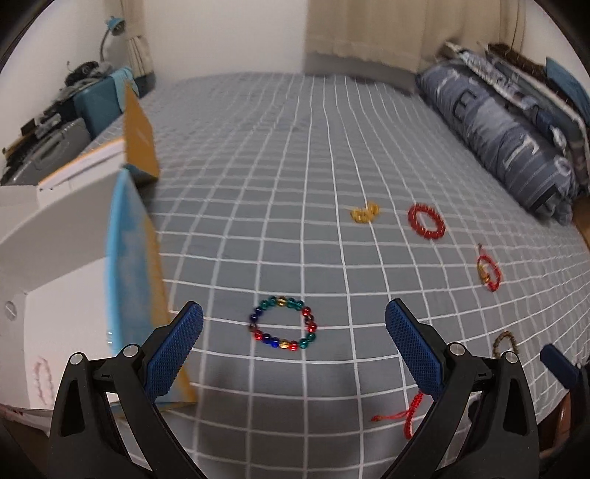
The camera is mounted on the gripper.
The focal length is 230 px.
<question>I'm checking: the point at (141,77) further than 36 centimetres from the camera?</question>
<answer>Yes.</answer>
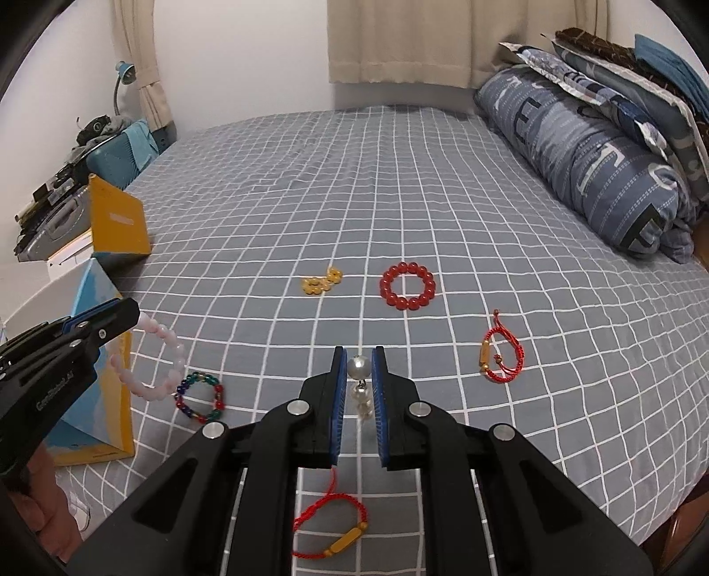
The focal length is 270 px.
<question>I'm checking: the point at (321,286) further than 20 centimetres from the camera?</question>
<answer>Yes.</answer>
